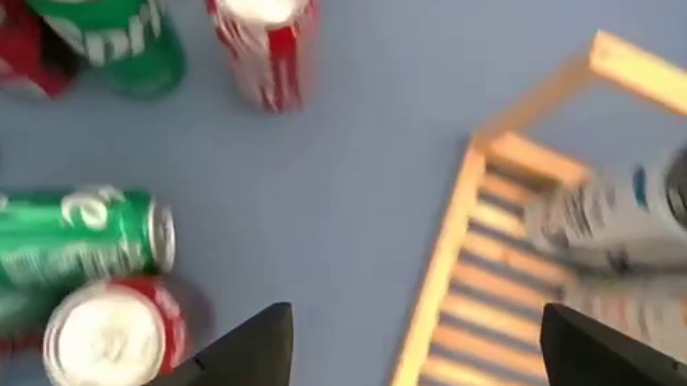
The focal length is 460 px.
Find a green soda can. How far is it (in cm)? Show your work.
Position in the image: (34, 239)
Opposite edges: (51, 190), (56, 286)
Size in pixels = sqrt((56 - 51)**2 + (286 - 190)**2) = 96 px
Physical size ~ 5.8 cm
Depth = focal length * physical size / size in pixels = 460 * 5.8 / 96 = 27.8 cm
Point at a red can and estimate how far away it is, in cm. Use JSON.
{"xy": [264, 21], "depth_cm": 24.2}
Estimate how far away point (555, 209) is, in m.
0.340
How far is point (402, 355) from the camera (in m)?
0.351
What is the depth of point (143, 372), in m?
0.210
